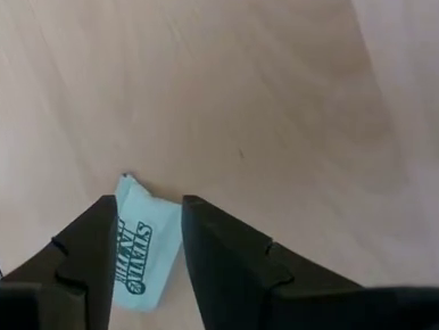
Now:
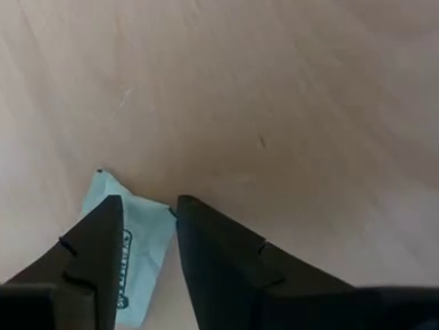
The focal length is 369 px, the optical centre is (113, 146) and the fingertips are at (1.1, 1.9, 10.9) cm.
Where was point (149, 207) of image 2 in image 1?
[164, 206]
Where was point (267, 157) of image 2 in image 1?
[248, 169]
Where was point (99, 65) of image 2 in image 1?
[112, 93]
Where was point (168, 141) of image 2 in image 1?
[171, 153]
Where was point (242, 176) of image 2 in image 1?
[230, 183]
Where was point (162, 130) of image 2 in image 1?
[165, 143]
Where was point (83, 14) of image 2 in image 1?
[99, 53]
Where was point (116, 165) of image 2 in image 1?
[135, 171]
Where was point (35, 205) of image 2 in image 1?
[58, 207]
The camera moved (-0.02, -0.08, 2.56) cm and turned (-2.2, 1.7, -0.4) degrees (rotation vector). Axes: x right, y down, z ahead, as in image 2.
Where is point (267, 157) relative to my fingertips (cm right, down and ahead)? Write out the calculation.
Same point in image 1: (248, 169)
Lens distortion: small
With the camera's turn undone = (248, 169) rotated by (2.2, -1.7, 0.4) degrees = (235, 156)
Shift in x = 235 − 267 = -32 px
Pixels from centre = 235 − 113 = 122 px
Depth = (focal length × move right − pixels from centre × move ahead) / shift = (369 × (-0.02) − 122 × 2.56) / (-32) = (-7.38 − 312.32) / (-32) = -319.7 / (-32) = 10.0 cm
Right of the camera = (x − centre x) × depth / focal length = (267 − 113) × 10.0 / 369 = 4.2 cm
Down from the camera = (y − centre y) × depth / focal length = (157 − 146) × 10.0 / 369 = 0.3 cm
Offset = (right, down, depth) − fingertips = (4.2, 0.3, 10.0) − (1.1, 1.9, 10.9) = (3.1, -1.6, -0.9) cm
If I closed now, would that point be between the fingertips? maybe
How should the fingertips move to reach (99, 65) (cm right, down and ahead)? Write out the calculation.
Same point in image 1: (112, 93)
Lens distortion: small
With the camera's turn undone = (112, 93) rotated by (2.2, -1.7, 0.4) degrees = (101, 78)
Shift in y = 78 − 65 = 13 px
Pixels from centre = 78 − 146 = -68 px
Depth = (focal length × move down − pixels from centre × move ahead) / shift = (369 × (-0.08) − (-68) × 2.56) / 13 = (-29.52 − (-174.08)) / 13 = 144.56 / 13 = 11.1 cm
Right of the camera = (x − centre x) × depth / focal length = (99 − 113) × 11.1 / 369 = -0.4 cm
Down from the camera = (y − centre y) × depth / focal length = (65 − 146) × 11.1 / 369 = -2.4 cm
Offset = (right, down, depth) − fingertips = (-0.4, -2.4, 11.1) − (1.1, 1.9, 10.9) = (-1.5, -4.3, 0.2) cm
If I closed now, would that point be between the fingertips? no
